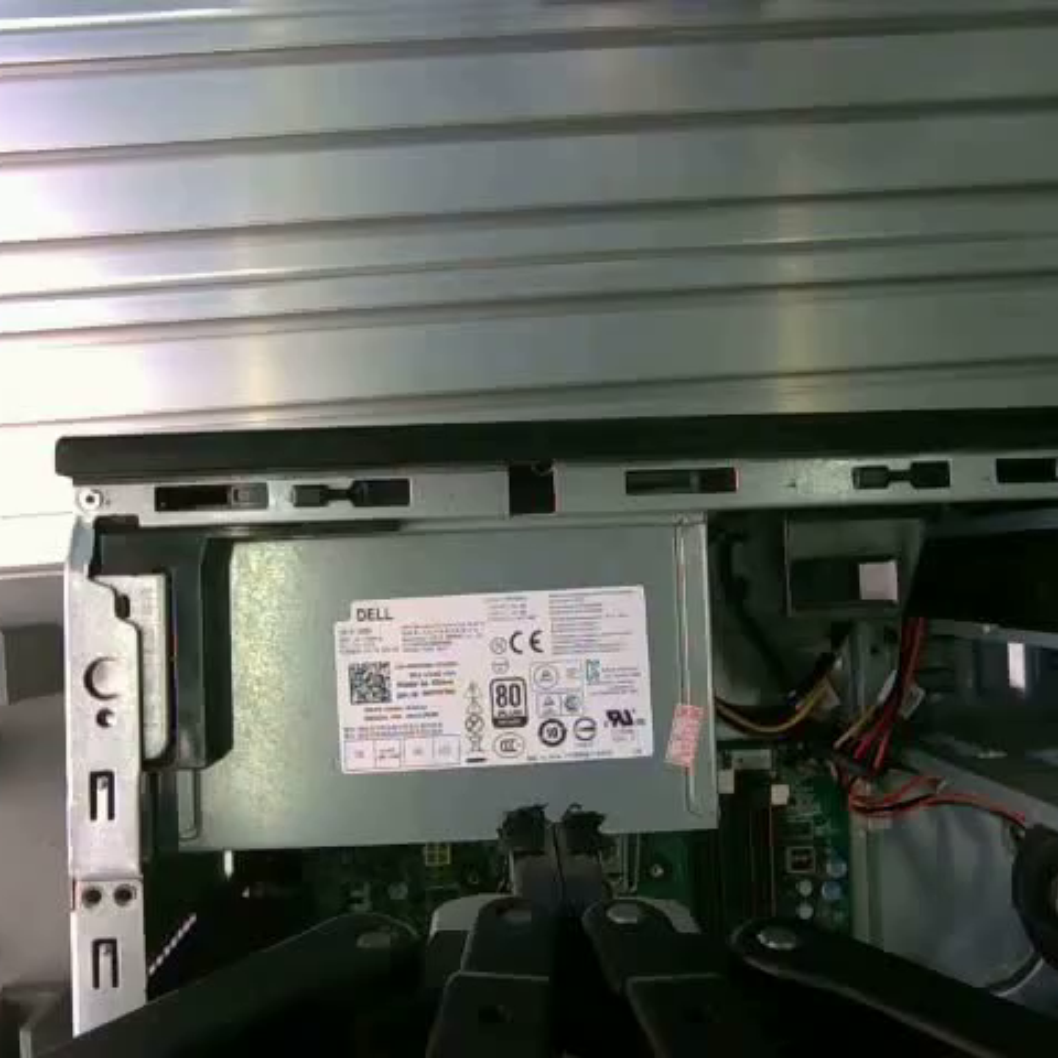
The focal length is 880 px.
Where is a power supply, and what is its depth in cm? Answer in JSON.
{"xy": [450, 664], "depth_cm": 21.6}
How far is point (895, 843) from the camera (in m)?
0.369
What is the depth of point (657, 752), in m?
0.216
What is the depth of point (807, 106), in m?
0.386
